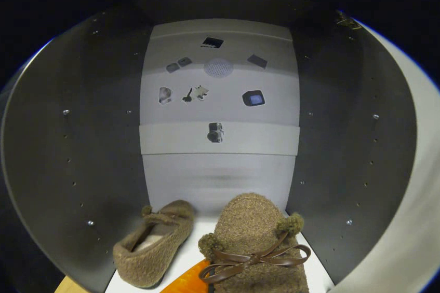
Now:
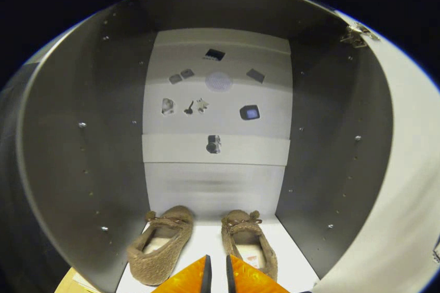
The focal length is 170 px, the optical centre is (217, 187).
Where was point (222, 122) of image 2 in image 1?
[224, 109]
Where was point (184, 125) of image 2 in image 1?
[183, 113]
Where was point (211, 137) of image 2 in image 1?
[212, 125]
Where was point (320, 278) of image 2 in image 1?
[335, 283]
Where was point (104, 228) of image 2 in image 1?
[90, 222]
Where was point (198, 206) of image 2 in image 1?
[200, 200]
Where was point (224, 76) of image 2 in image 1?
[223, 62]
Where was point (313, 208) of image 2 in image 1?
[328, 202]
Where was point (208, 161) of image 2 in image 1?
[210, 151]
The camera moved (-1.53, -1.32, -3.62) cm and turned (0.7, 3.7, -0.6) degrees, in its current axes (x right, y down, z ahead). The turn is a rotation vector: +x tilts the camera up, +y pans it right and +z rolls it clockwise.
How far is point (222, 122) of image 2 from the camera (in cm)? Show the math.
In image 1: (224, 109)
Lens distortion: too large to triangulate
Depth ≈ 34.6 cm
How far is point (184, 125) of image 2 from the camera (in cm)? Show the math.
In image 1: (183, 113)
Lens distortion: too large to triangulate
Depth ≈ 34.2 cm
